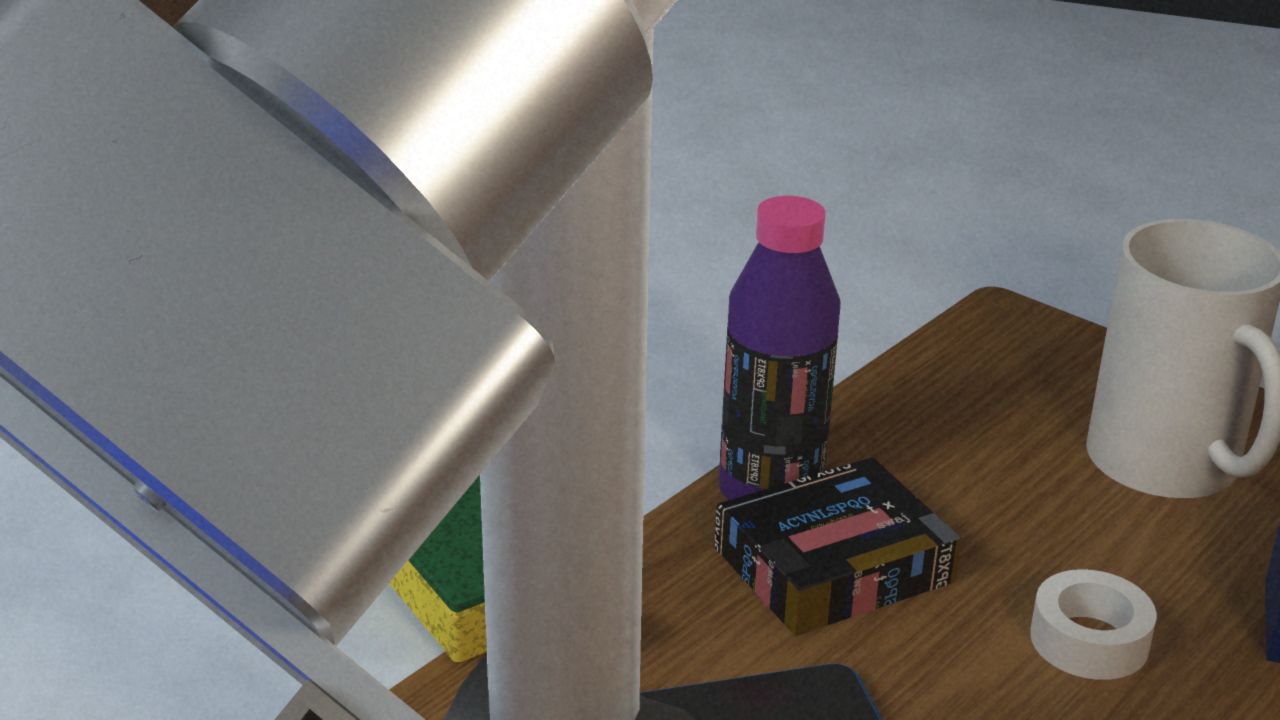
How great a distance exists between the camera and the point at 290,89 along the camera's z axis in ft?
0.837

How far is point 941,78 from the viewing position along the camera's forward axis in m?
1.329

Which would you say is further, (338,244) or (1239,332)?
(1239,332)

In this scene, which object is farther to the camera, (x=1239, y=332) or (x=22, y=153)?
(x=1239, y=332)

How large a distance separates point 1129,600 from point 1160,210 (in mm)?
428

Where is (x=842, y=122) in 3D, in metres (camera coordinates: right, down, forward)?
(0.138, -0.161, 1.259)

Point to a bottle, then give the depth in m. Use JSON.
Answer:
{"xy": [779, 353], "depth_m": 0.827}

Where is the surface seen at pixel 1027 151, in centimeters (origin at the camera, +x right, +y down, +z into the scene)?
(25.6, -13.8, 122.7)

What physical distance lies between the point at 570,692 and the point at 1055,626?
0.305 meters

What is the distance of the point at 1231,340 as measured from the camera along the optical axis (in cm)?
84.8

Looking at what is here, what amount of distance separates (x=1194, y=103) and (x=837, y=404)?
0.492 metres

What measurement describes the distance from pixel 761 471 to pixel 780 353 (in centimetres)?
6.5

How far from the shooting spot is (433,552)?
0.788 metres

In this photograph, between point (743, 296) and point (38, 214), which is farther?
point (743, 296)

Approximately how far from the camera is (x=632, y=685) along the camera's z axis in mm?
563

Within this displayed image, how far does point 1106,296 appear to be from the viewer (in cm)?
106.3

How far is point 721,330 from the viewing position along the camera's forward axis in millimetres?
1019

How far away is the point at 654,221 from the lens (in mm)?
1128
